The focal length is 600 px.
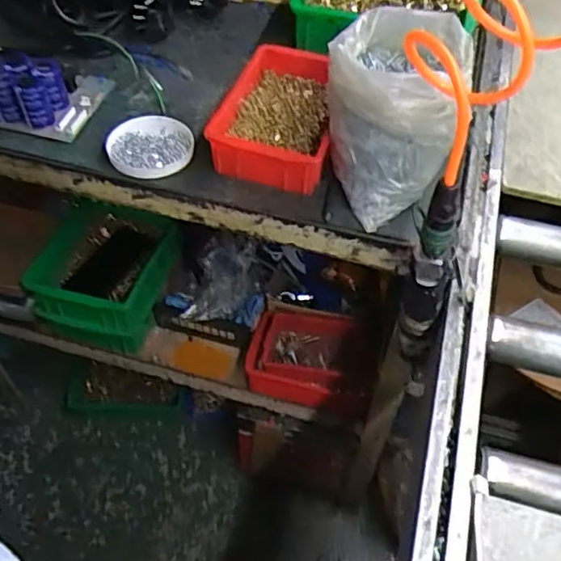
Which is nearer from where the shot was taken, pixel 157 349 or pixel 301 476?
pixel 157 349

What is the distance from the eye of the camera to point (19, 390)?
137.0cm

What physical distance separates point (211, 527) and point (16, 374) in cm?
55.9

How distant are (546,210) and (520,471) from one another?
1.103 feet

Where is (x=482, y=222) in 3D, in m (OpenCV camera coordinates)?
(0.233, -0.067, 0.691)

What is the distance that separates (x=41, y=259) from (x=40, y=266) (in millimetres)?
18

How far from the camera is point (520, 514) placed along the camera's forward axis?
19.08 inches

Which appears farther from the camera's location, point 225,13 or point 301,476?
point 301,476

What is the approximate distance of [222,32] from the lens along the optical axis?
34.31 inches

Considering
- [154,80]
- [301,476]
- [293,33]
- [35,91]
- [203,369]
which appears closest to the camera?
[35,91]

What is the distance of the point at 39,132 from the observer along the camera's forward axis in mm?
720

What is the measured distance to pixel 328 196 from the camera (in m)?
0.692

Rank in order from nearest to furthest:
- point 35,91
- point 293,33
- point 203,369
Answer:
1. point 35,91
2. point 293,33
3. point 203,369

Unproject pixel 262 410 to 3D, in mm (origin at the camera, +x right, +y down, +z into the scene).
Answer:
(-30, 216, 997)

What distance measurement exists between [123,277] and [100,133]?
1.081 feet

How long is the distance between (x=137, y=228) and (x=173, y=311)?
16.7 cm

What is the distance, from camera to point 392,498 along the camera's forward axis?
46.17 inches

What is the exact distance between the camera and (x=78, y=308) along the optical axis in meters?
0.934

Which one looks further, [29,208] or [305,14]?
[29,208]

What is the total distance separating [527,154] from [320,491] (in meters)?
0.772

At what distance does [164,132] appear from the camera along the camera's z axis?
726 millimetres

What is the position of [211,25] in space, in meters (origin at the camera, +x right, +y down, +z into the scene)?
(-0.101, -0.372, 0.873)

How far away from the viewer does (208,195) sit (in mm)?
675
